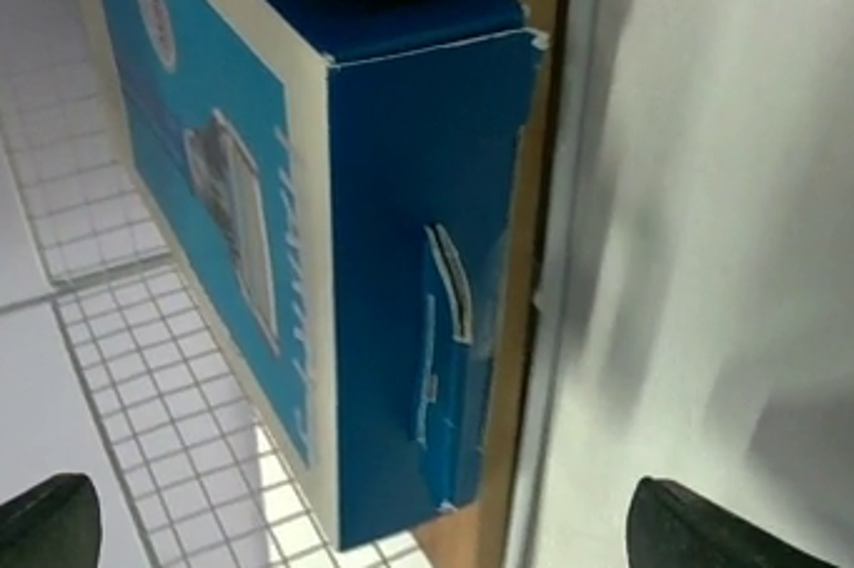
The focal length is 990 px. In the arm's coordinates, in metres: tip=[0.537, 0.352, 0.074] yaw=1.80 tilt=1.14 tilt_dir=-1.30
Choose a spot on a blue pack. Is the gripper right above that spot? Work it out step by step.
Blue pack: at (324, 138)
Where the gripper would land: (661, 362)
Gap right in the image ≈ -0.032 m
Gap up in the image ≈ 0.038 m
Image right, in the arm's axes = (cos(yaw), sin(yaw)) = (cos(1.80), sin(1.80)) = (-0.227, 0.974)
Image up, in the arm's axes = (-sin(yaw), cos(yaw)) = (-0.974, -0.227)
Move = gap right · image right + gap up · image up = -0.032 · (-0.227, 0.974) + 0.038 · (-0.974, -0.227) = (-0.030, -0.040) m
Target = tip + move = (0.537, 0.352) + (-0.030, -0.040) = (0.507, 0.312) m
Length of the move = √((-0.030)² + (-0.040)²) = 0.050 m
Lined up (within 0.02 m)? 0.050 ≥ 0.02, so no
